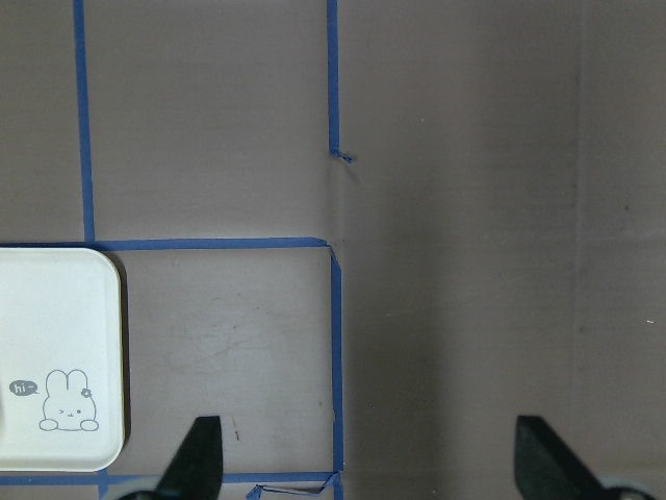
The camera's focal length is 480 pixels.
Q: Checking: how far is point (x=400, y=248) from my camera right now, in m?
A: 0.477 m
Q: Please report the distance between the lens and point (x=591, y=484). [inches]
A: 4.4 in
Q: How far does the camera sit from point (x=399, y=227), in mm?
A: 476 mm
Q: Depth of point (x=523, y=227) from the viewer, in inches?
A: 18.8 in
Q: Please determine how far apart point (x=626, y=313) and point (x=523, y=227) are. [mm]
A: 137 mm
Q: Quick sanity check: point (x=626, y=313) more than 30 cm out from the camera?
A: yes
